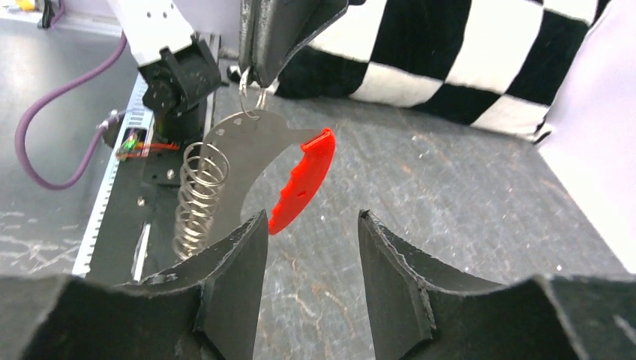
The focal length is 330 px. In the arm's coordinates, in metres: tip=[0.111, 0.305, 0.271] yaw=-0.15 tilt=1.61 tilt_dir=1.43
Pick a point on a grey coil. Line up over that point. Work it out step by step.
Grey coil: at (204, 172)
Spot straight below the gripper: (252, 354)
Error right in the image ≈ -0.054 m
Error up in the image ≈ 0.025 m
Image right, in the arm's axes = (cos(yaw), sin(yaw)) = (cos(-0.15), sin(-0.15)) = (0.989, -0.149)
Image up, in the arm's axes = (-sin(yaw), cos(yaw)) = (0.149, 0.989)
Move = error right * image right + error up * image up = -0.054 * (0.989, -0.149) + 0.025 * (0.149, 0.989) = (-0.050, 0.033) m
Goal = tip + move = (0.111, 0.305) + (-0.050, 0.033) = (0.061, 0.338) m
Distance to move = sqrt((-0.050)^2 + 0.033^2) = 0.060 m
Lined up before moving (within 0.02 m)? 0.060 >= 0.02, so no
